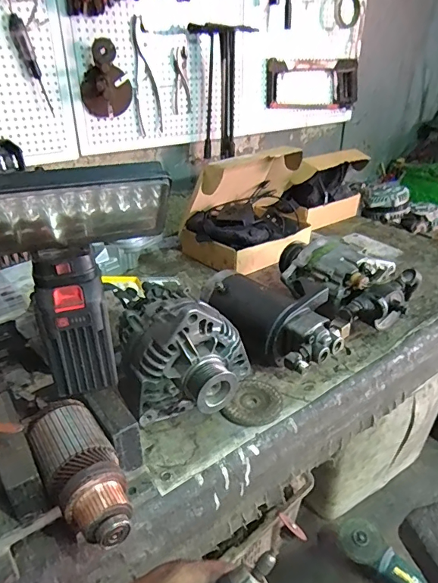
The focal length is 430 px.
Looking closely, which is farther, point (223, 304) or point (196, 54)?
point (196, 54)

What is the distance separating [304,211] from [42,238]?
922 mm

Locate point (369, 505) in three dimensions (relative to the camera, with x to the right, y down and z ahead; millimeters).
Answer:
(395, 562, 1135)

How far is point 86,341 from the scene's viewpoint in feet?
1.623

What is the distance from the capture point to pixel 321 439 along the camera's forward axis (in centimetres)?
67.8

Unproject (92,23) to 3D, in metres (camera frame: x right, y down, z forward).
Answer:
(-0.266, -0.561, 0.905)

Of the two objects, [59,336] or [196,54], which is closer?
[59,336]

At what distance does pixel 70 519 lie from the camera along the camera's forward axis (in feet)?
1.351

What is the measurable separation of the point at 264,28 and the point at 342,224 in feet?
1.958

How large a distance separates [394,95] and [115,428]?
1731 millimetres

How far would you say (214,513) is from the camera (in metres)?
0.560

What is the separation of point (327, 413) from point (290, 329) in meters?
0.143

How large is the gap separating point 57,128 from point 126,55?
0.762ft

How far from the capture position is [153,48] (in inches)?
39.69

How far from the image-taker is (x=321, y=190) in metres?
1.271

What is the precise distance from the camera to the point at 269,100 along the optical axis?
127.2 cm

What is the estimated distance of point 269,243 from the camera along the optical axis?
41.12 inches

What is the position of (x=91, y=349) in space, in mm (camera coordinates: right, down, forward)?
(-148, 67, 501)

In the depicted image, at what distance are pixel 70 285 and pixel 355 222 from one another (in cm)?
109.7

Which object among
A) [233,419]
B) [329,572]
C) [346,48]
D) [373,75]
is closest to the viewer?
[233,419]

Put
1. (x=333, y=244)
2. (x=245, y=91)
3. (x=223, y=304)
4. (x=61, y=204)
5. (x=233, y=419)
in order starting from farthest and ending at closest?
(x=245, y=91), (x=333, y=244), (x=223, y=304), (x=233, y=419), (x=61, y=204)

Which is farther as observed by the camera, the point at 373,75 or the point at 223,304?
the point at 373,75

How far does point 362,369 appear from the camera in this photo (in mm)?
730
